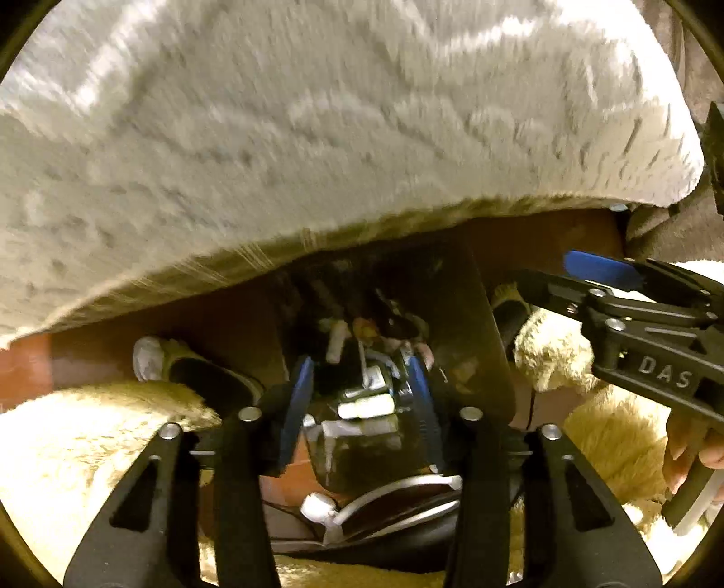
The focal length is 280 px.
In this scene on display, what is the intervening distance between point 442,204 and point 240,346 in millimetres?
365

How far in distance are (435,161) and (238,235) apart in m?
0.086

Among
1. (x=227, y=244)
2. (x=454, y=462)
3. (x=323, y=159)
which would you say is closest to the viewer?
(x=454, y=462)

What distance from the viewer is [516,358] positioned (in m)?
0.355

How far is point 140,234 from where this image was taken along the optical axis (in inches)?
3.00

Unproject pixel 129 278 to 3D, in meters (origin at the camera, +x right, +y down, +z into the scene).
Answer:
(-0.105, -0.006, 0.093)

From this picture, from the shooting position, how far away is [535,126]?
0.092 m

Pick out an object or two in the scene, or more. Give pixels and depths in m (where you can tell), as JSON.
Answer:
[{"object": "thick grey-white patterned blanket", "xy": [317, 135], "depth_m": 0.076}, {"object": "dark trash bin", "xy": [480, 325]}]

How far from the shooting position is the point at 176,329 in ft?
1.241

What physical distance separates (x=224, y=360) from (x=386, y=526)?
0.327m

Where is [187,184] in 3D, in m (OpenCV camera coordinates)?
(-0.055, -0.034, 0.070)

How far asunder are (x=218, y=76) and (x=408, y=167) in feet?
0.258

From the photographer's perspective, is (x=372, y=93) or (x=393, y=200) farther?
(x=393, y=200)

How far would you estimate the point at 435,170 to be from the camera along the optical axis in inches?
4.30

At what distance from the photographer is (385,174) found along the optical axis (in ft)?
0.339

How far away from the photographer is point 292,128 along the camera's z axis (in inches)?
2.76

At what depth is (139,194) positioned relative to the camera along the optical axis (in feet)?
0.205

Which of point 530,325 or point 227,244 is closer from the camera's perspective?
point 227,244
